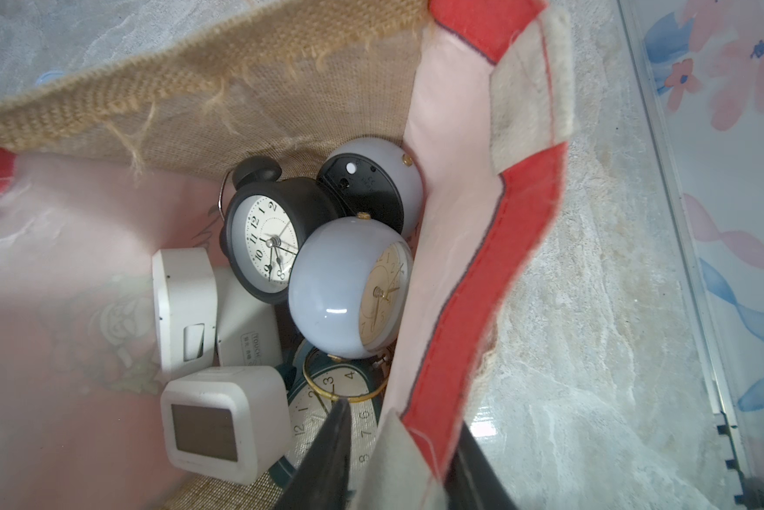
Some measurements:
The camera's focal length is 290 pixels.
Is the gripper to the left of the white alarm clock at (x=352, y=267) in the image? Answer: No.
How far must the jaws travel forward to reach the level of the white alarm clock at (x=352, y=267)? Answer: About 8.6 cm.
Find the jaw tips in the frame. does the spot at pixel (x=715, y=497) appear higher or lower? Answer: Lower.
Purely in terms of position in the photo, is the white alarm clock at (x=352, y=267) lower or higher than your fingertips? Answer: Higher.
